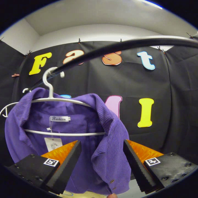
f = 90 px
The rail at pixel column 117, row 45 vs the spot at pixel column 175, row 100, which is nearer the lens?
the rail at pixel column 117, row 45

The spot at pixel column 67, row 44 vs the spot at pixel column 153, row 131, which is nearer the lens?
the spot at pixel column 153, row 131

The spot at pixel column 58, row 137 vs the spot at pixel column 70, row 39, which is nearer the lens?
the spot at pixel column 58, row 137

The spot at pixel column 68, row 146 vs the spot at pixel column 88, row 86, which is nearer the lens?
the spot at pixel column 68, row 146

Please determine how far apart the spot at pixel column 88, row 86 and the rail at pixel column 117, row 45 are. Use inches.
~25.7 in

